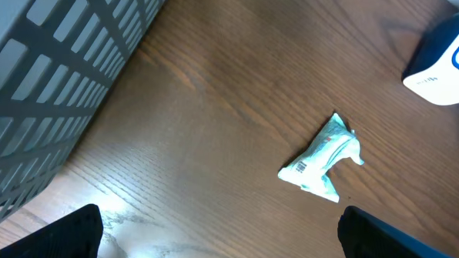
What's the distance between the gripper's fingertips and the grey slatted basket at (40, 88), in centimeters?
I'd put it at 12.8 cm.
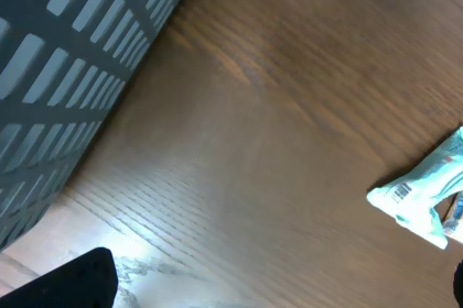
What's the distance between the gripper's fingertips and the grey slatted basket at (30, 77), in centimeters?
I'd put it at 13.0 cm.
